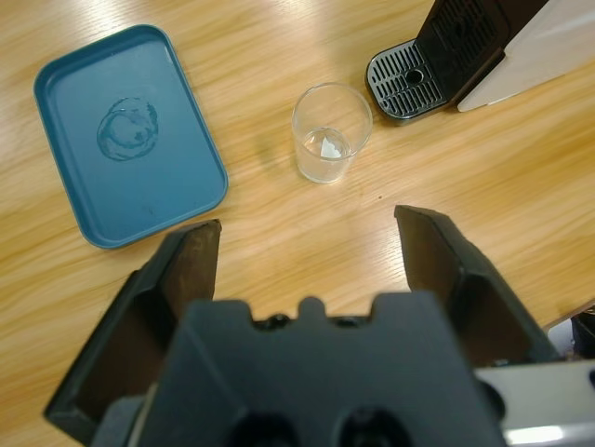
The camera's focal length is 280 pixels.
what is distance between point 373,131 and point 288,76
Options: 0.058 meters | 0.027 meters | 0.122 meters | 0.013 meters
0.122 meters
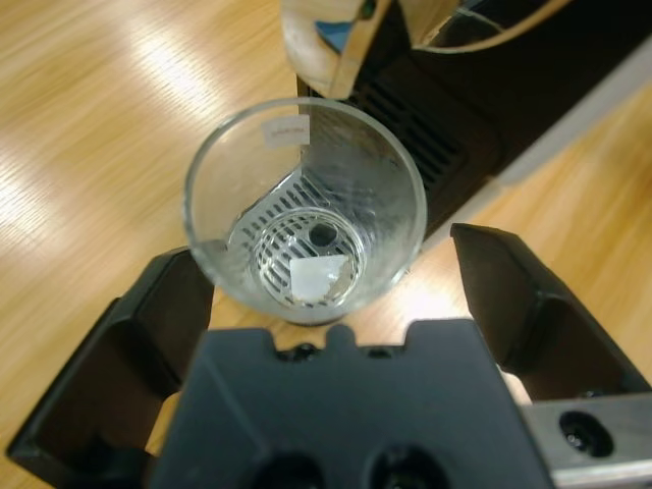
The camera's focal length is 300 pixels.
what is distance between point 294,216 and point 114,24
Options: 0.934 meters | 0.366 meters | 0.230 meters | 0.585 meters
0.230 meters
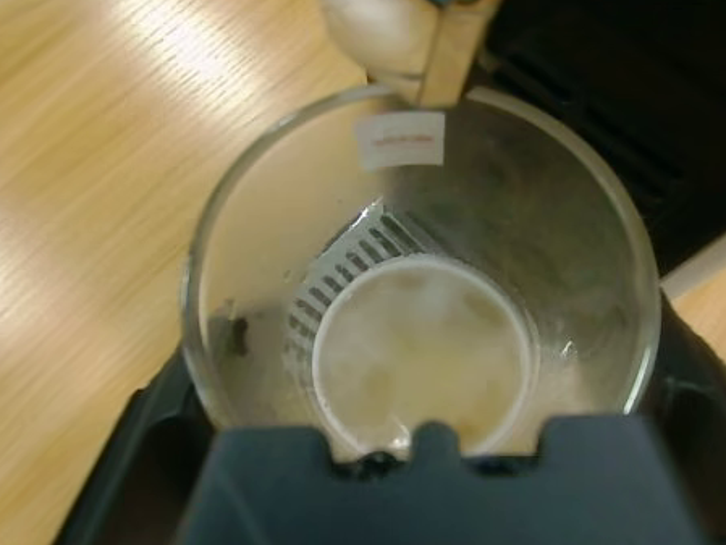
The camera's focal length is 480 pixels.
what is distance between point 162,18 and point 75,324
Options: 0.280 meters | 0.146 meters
0.146 meters
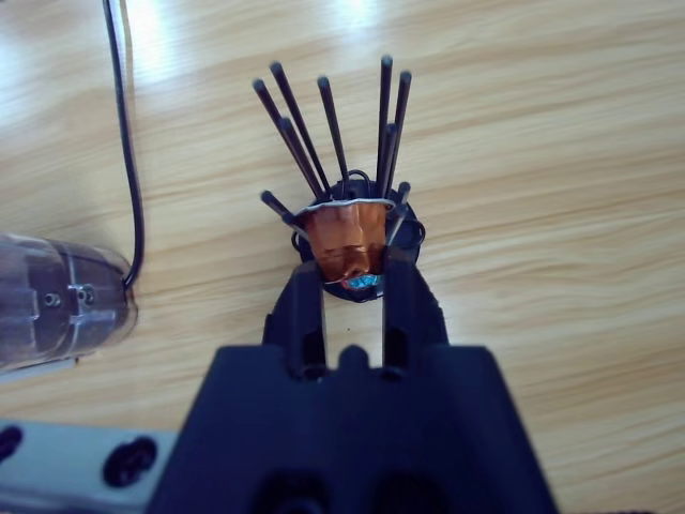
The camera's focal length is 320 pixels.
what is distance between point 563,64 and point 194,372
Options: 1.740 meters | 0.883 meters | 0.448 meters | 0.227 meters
0.448 meters
